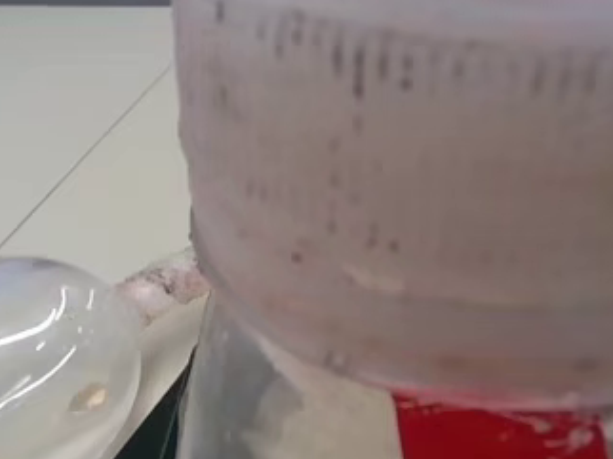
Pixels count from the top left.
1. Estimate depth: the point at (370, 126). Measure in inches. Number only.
3.3
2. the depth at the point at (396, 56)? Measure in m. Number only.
0.083
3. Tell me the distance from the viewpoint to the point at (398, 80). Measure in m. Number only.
0.083
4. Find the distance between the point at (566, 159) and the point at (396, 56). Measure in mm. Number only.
24
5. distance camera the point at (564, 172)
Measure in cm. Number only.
8.8
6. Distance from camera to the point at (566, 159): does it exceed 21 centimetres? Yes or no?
No
